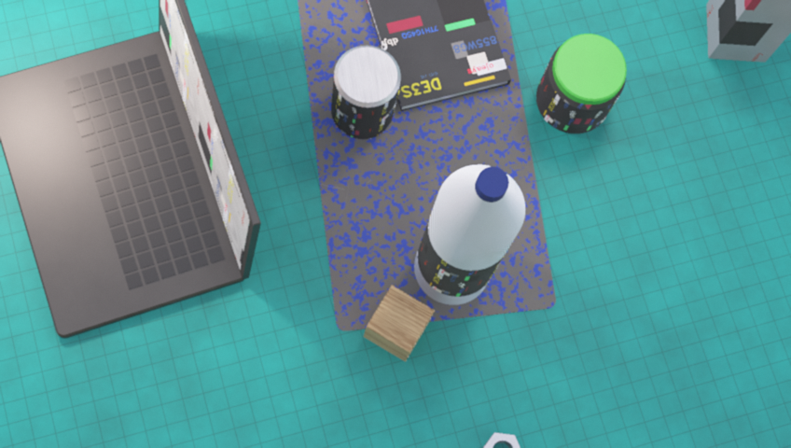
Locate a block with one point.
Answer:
[398,323]

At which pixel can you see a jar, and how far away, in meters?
[581,83], 1.489 meters

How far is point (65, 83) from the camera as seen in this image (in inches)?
60.47

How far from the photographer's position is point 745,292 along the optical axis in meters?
1.543

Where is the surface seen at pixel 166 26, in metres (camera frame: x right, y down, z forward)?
(-0.258, -0.222, 1.491)

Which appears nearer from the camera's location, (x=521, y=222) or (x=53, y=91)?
(x=521, y=222)

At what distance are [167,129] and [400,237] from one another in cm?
29.7

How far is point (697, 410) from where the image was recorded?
1498mm

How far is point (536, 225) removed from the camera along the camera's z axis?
1545 mm

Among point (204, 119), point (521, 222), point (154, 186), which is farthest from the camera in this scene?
point (154, 186)

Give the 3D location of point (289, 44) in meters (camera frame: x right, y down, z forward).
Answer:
(-0.127, -0.215, 1.587)

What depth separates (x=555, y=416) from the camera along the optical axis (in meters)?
1.483

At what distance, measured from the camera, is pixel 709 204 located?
5.154 ft

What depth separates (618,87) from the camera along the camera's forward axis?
1.492 m

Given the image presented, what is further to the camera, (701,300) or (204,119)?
(701,300)

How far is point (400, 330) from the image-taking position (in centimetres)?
143.9

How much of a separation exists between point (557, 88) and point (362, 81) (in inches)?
8.84

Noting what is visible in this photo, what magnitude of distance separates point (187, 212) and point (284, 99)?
0.593ft

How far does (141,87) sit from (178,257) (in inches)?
8.29
